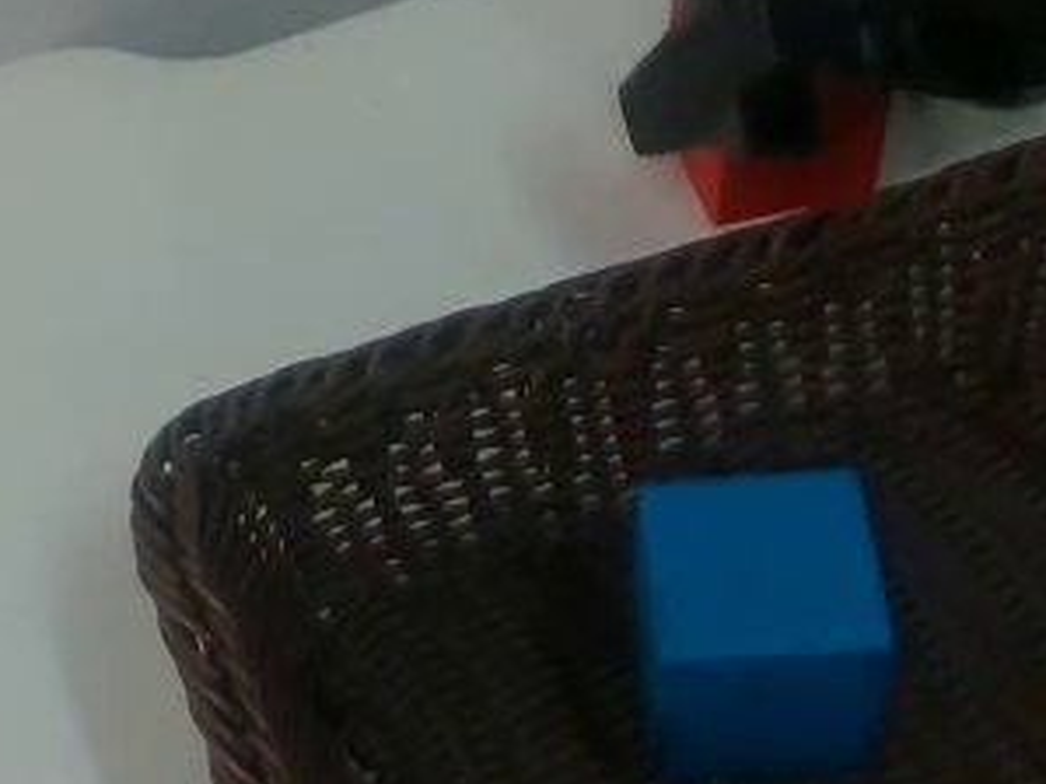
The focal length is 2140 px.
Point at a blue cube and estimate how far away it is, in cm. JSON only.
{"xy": [764, 610], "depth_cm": 46.3}
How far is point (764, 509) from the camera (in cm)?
47.9
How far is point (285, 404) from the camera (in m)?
0.51
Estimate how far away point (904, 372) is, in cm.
55.2
